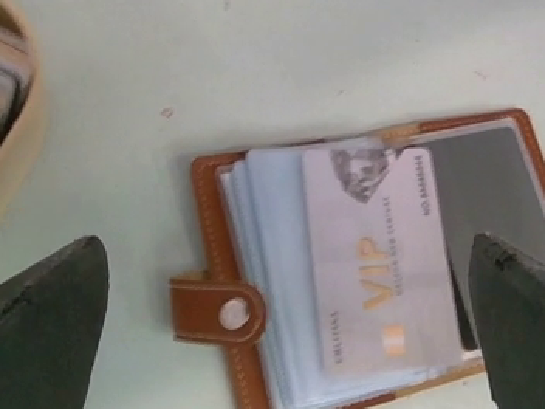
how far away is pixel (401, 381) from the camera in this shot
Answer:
~247 mm
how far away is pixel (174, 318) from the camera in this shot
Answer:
~234 mm
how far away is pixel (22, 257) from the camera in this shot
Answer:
~237 mm
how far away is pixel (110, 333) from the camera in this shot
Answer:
~237 mm
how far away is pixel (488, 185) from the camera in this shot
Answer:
~276 mm
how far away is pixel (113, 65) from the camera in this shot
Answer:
~263 mm
